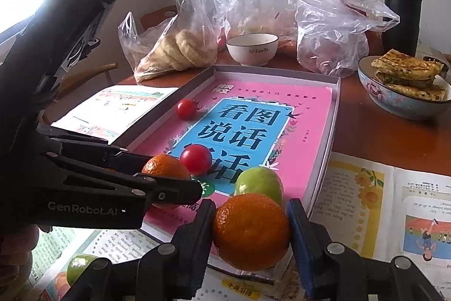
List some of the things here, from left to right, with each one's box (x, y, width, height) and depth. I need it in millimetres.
wooden chair: [41, 63, 78, 62], 775 mm
newspaper: [52, 85, 125, 59], 385 mm
wooden chair: [140, 5, 37, 25], 972 mm
flatbread: [175, 30, 36, 37], 463 mm
red cherry tomato: [176, 99, 21, 22], 301 mm
red cherry tomato: [179, 144, 33, 32], 213 mm
white bowl: [226, 33, 53, 33], 427 mm
green fruit: [234, 166, 50, 42], 164 mm
flatbread: [371, 49, 72, 31], 291 mm
flatbread: [375, 71, 59, 17], 295 mm
flatbread: [386, 84, 60, 17], 275 mm

